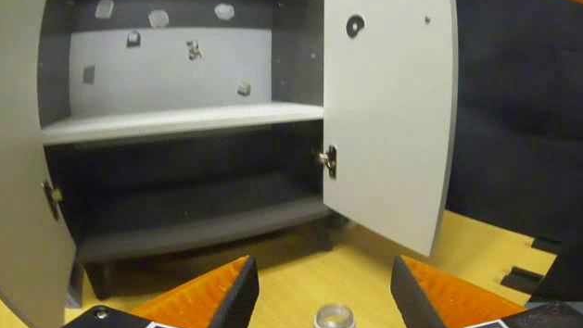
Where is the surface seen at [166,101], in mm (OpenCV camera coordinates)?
(-283, -151, 608)

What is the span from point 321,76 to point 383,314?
48.2cm

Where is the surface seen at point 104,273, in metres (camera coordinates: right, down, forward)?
(-0.381, 0.259, 0.474)

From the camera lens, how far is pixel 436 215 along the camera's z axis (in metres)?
0.330

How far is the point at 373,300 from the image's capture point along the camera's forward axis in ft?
1.469

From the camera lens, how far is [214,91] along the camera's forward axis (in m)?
0.659

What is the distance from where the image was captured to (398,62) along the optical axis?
33.5cm

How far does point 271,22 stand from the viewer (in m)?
0.664

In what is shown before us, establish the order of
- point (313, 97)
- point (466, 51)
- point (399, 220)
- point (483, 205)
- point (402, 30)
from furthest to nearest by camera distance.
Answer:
point (483, 205), point (466, 51), point (313, 97), point (399, 220), point (402, 30)

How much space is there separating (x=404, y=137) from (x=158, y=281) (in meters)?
0.531

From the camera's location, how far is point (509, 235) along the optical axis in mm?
559

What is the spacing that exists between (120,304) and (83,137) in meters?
0.342

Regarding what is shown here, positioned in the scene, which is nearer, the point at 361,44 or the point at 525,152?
the point at 361,44

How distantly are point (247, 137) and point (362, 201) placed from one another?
14.38 inches

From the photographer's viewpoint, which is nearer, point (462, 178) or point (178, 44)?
point (178, 44)

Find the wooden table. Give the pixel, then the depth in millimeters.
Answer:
(278, 316), 430 millimeters

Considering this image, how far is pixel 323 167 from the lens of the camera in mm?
533

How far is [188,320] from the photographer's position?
0.090m

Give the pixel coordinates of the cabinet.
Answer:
[176,65]
